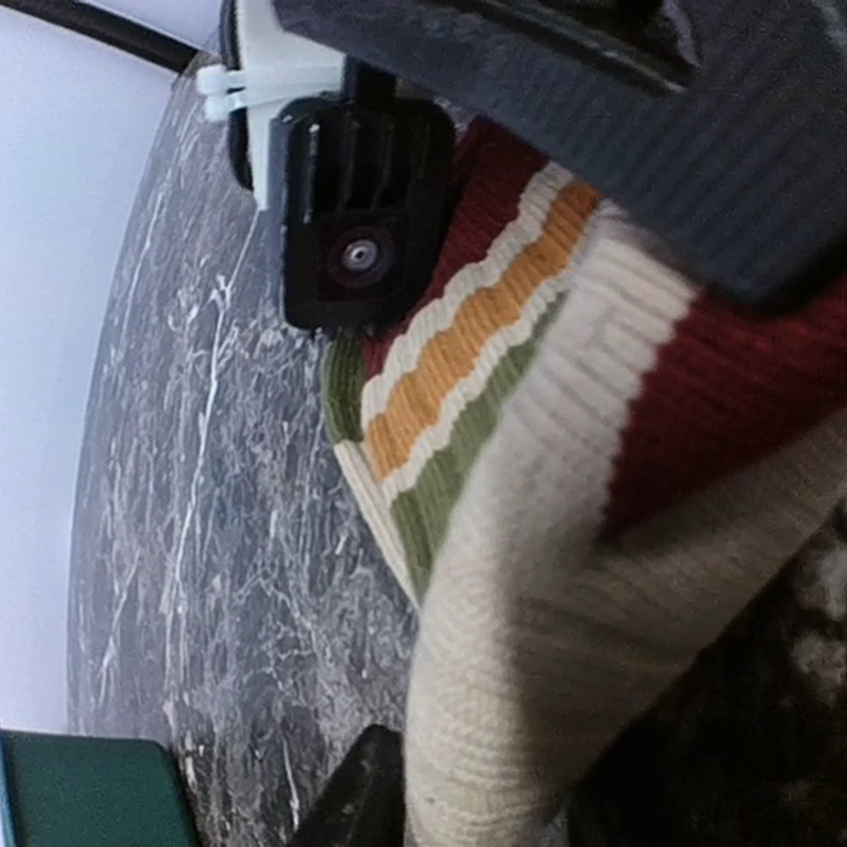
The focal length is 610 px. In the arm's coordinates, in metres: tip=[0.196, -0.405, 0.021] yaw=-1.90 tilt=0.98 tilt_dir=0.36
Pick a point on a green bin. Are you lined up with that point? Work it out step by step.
Green bin: at (73, 789)
Spot straight below the gripper: (537, 730)
Offset right in the image ≈ -0.196 m
Offset up in the image ≈ -0.065 m
Image right, in the arm's axes = (cos(yaw), sin(yaw)) = (cos(-1.90), sin(-1.90)) = (-0.323, -0.946)
Image up, in the arm's axes = (-sin(yaw), cos(yaw)) = (0.946, -0.323)
Move = offset right × image right + offset up × image up = -0.196 × (-0.323, -0.946) + (-0.065) × (0.946, -0.323) = (0.002, 0.206) m
New position = tip + move = (0.196, -0.405) + (0.002, 0.206) = (0.198, -0.199) m
Length of the move = √(0.002² + 0.206²) = 0.206 m
Lined up (within 0.02 m)? 0.206 ≥ 0.02, so no
